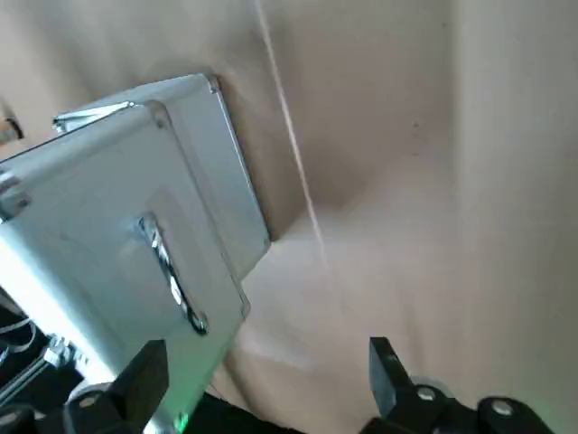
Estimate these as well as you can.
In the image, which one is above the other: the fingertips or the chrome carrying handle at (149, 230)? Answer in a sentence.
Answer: The chrome carrying handle at (149, 230) appears above the fingertips in the image.
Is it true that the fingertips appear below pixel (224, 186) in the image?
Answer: Yes.
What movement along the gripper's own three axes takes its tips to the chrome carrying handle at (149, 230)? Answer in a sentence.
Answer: Shift 0.107 metres to the left, 0.030 metres up and 0.133 metres forward.
